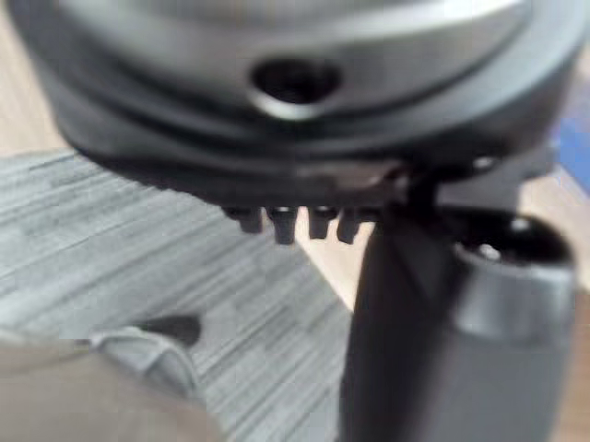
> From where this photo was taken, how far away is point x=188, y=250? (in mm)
~560 mm
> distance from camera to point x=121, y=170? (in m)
~0.061 m
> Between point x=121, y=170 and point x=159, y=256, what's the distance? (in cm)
~53.7 cm
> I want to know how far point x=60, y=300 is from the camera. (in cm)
~45.4 cm
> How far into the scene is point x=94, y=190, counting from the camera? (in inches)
~20.9 in
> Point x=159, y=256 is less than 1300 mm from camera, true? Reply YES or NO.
YES
